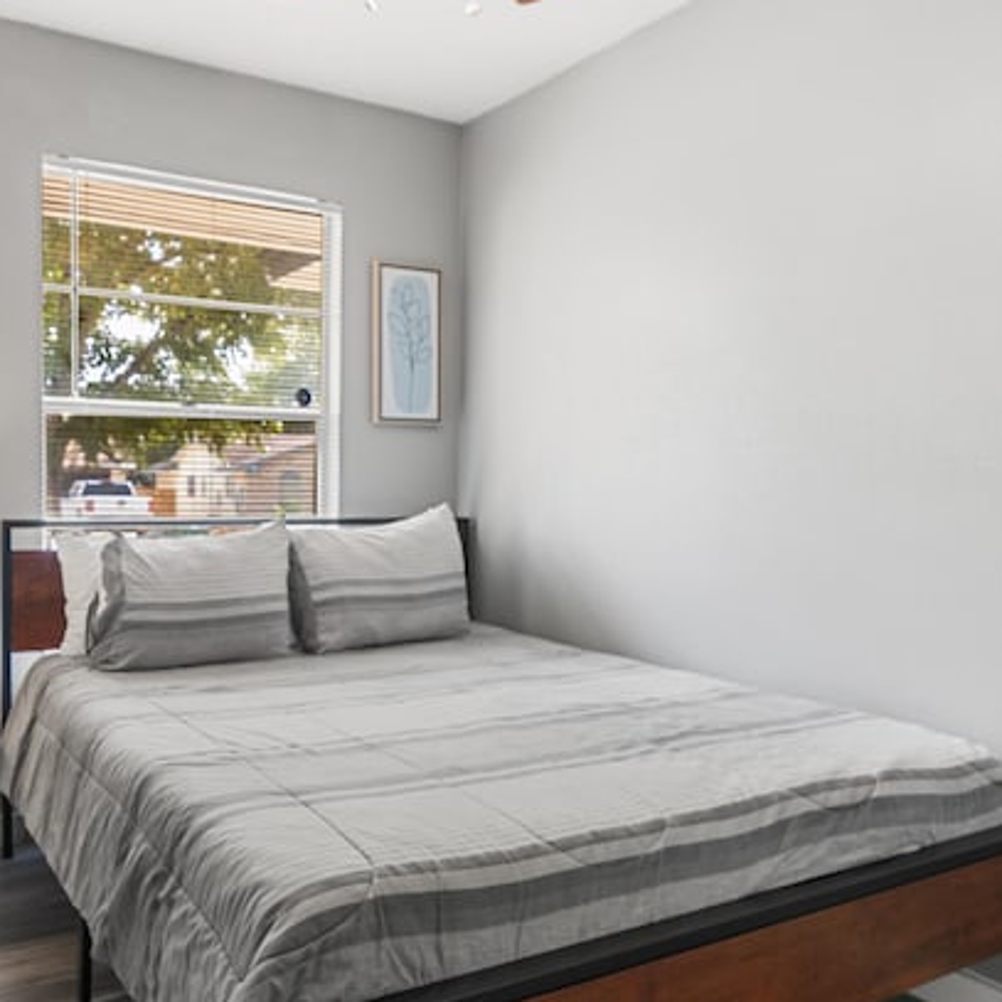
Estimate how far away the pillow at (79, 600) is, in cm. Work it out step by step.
Edges: (83, 534), (83, 653)
Actual span ~ 33.8 cm
Apparent span = 653 - 534 = 119 px
Focal length ~ 1020 px
Distance from the camera = focal length * actual span / apparent span = 1020 * 33.8 / 119 = 289.7 cm
